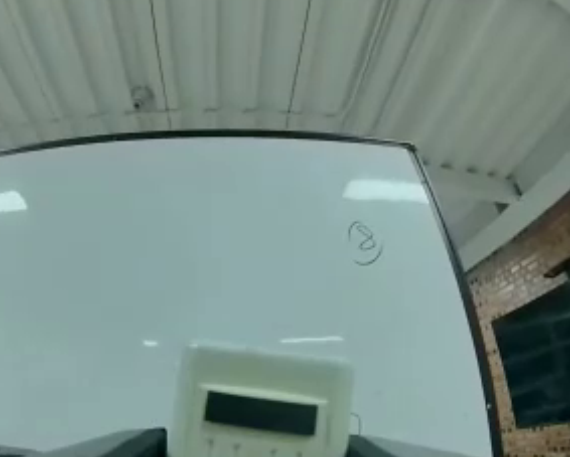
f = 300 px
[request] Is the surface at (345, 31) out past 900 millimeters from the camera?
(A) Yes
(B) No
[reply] (A) Yes
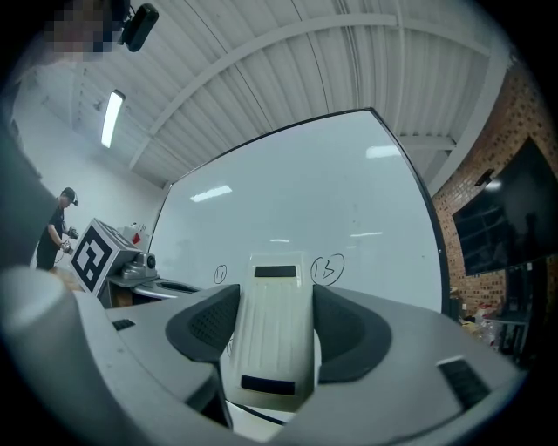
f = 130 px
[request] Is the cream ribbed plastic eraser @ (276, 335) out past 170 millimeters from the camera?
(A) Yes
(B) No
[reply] (B) No
